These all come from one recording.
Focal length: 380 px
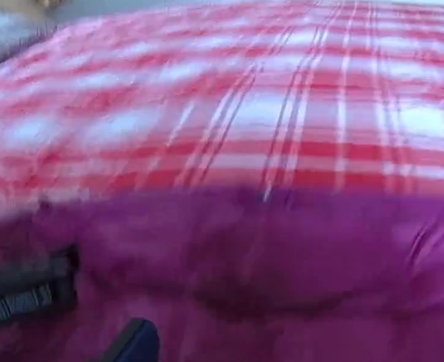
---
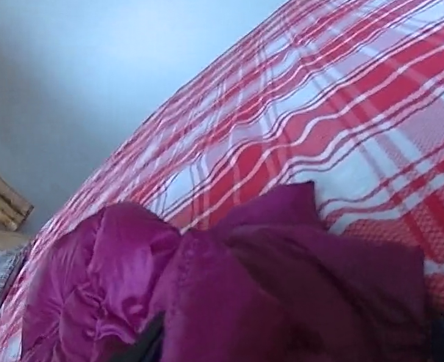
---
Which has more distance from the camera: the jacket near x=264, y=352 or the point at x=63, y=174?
In terms of distance to the camera, between the point at x=63, y=174 and the jacket near x=264, y=352 the larger belongs to the point at x=63, y=174.
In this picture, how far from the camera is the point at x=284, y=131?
Looking through the camera, the point at x=284, y=131 is about 298 mm away.
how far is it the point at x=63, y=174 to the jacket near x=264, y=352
The actual distance between the point at x=63, y=174 and the jacket near x=264, y=352 is close to 2628 mm.
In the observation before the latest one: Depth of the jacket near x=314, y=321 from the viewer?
The jacket near x=314, y=321 is at a depth of 154 mm.
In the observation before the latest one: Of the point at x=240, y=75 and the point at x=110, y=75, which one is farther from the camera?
Of the point at x=110, y=75 and the point at x=240, y=75, the one with the larger depth is the point at x=110, y=75.
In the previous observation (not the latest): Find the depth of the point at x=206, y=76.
The camera sees the point at x=206, y=76 at a depth of 489 mm.
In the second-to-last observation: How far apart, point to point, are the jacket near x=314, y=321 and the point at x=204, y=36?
Going straight from the jacket near x=314, y=321 to the point at x=204, y=36 covers 660 mm.
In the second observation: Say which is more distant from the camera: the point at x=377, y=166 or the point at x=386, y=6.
Out of the point at x=377, y=166 and the point at x=386, y=6, the one further from the camera is the point at x=386, y=6.
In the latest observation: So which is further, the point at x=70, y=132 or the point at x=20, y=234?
Of the point at x=70, y=132 and the point at x=20, y=234, the one with the larger depth is the point at x=70, y=132.
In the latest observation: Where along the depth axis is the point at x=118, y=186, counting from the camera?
The z-distance from the camera to the point at x=118, y=186 is 737 mm.
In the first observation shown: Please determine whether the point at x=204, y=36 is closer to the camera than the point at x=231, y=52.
No.
